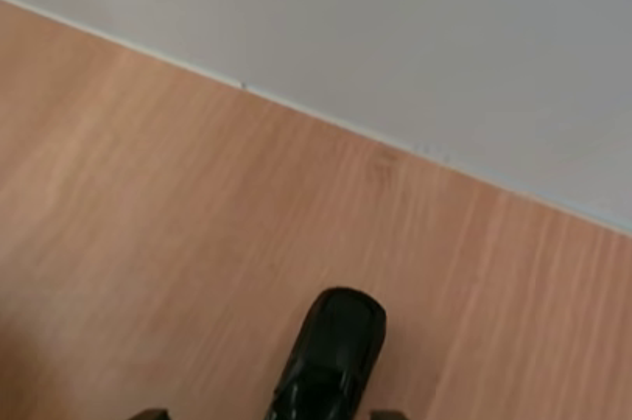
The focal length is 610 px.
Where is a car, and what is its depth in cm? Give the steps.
Pixel: (324, 377)
Opposite edges: (281, 372), (358, 403)
Span in pixels = √((358 − 281)² + (403 − 372)²) = 83 px
Actual span ≈ 2.7 cm
Distance = focal length × actual span / span in pixels = 610 × 2.7 / 83 = 19.8 cm
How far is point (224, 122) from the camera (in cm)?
26.2
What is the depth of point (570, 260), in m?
0.237
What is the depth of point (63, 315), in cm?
22.2
